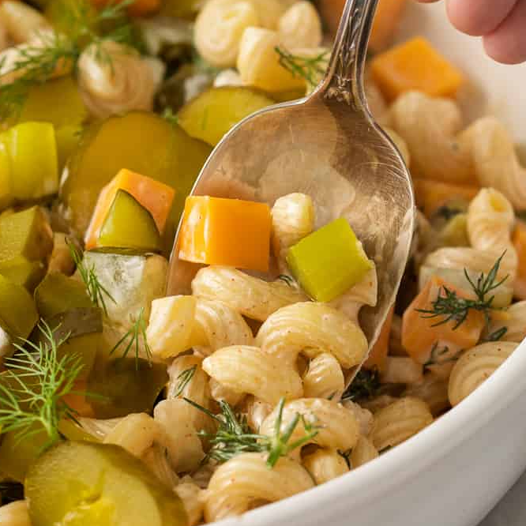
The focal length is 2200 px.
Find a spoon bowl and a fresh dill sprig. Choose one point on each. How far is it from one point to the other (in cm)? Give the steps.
Spoon bowl: pixel (325, 174), depth ≈ 46.4 cm
Fresh dill sprig: pixel (249, 439), depth ≈ 41.9 cm
Gap in the image plane ≈ 5.3 cm
Depth gap = 46.4 - 41.9 = 4.5 cm
Distance = √(gap in the image plane² + depth gap²) = √(5.3² + 4.5²) = 7.0 cm
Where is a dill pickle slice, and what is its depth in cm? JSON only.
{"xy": [97, 499], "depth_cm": 40.2}
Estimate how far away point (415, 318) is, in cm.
45.3
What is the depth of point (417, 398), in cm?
45.3
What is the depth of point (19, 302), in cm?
44.0
